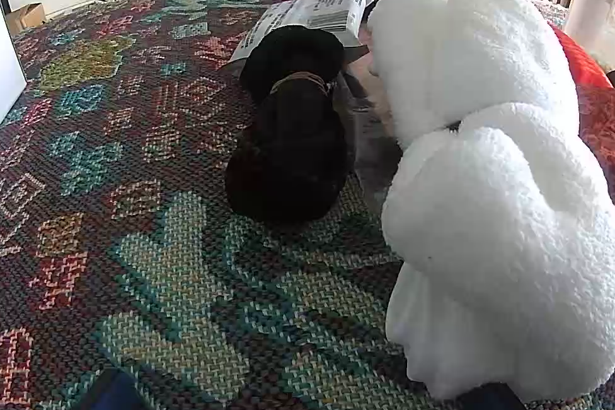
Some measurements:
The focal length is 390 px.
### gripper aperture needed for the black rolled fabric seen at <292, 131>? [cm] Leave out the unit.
3.7

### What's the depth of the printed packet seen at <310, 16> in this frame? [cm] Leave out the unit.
21.0

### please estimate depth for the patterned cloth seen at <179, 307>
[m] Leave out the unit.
0.127

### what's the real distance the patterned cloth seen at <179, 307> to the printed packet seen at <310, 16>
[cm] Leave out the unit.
19.5

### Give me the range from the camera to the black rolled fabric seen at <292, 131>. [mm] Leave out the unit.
129

